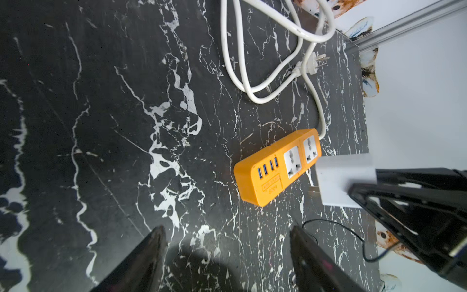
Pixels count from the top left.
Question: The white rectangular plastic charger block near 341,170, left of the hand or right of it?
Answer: My answer: right.

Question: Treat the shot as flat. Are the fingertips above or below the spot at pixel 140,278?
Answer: The fingertips appear above the spot at pixel 140,278 in the shot.

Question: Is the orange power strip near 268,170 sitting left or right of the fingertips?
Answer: Going by the photo, right.

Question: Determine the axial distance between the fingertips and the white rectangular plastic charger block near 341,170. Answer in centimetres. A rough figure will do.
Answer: 7 cm ahead.

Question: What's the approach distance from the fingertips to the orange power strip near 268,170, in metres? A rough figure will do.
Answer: The orange power strip near 268,170 is 0.10 m ahead.

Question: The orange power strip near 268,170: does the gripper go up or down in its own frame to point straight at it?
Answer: You'd move down.

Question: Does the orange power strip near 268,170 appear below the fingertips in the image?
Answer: No.

